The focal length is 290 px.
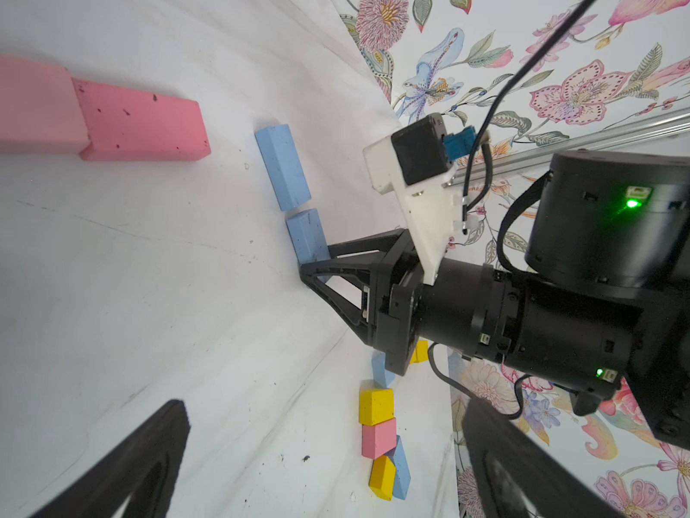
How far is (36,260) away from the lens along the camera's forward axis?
106 millimetres

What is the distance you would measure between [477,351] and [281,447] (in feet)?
0.486

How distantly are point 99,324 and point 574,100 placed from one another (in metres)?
0.810

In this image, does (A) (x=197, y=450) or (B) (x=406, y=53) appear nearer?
(A) (x=197, y=450)

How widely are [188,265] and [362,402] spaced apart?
22.9 cm

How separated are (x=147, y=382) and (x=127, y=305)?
0.037 metres

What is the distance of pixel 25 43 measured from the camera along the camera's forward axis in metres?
0.109

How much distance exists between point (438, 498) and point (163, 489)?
567 mm

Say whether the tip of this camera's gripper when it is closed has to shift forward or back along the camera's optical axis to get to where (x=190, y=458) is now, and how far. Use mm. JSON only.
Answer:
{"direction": "forward", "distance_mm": 55}

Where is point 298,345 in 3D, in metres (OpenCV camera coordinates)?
(-0.039, 0.066, 0.237)

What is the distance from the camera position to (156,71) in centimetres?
15.6

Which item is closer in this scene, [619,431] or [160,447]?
[160,447]

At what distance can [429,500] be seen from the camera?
0.468m

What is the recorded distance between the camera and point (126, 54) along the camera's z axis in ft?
0.468

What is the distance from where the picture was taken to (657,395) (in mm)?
152

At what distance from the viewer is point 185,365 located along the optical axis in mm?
154

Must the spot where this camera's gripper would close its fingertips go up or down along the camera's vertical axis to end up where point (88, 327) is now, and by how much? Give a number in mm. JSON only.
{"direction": "up", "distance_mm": 21}

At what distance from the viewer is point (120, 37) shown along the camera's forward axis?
141 millimetres

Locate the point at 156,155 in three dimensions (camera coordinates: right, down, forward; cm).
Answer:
(-9.7, -5.0, 14.2)

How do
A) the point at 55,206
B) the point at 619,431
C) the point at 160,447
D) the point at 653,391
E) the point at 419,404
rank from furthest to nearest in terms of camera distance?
the point at 619,431 → the point at 419,404 → the point at 653,391 → the point at 55,206 → the point at 160,447

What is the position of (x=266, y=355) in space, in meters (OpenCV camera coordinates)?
(-0.057, 0.064, 0.205)

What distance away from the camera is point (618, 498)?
0.569 m

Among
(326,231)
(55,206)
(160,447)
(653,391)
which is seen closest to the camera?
(160,447)

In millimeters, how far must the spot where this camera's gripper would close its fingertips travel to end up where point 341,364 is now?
201

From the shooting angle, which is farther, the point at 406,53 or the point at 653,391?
the point at 406,53

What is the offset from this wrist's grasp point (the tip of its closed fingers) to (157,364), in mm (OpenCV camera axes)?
(-89, 1, 46)

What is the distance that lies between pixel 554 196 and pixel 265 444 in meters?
0.220
